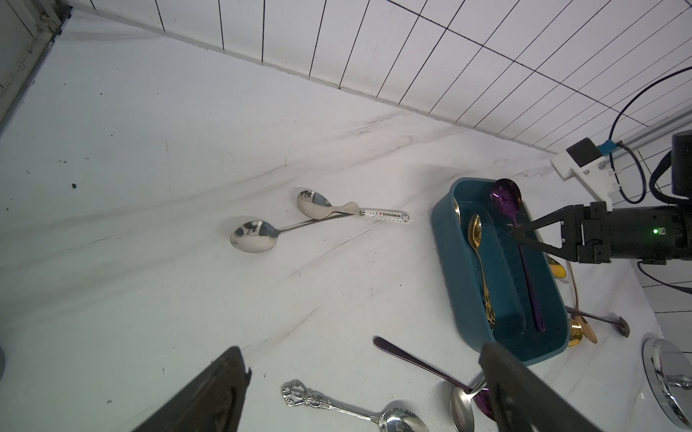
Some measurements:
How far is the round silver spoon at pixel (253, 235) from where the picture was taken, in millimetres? about 268 mm
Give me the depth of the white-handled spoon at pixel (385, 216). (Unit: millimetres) about 359 mm
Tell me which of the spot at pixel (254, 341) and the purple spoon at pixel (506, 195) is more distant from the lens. the purple spoon at pixel (506, 195)
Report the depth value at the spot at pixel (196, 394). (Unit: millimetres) about 75 mm
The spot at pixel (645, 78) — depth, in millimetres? about 484 mm
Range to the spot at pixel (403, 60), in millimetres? about 400 mm
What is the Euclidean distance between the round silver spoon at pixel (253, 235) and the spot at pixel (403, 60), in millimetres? about 349 mm
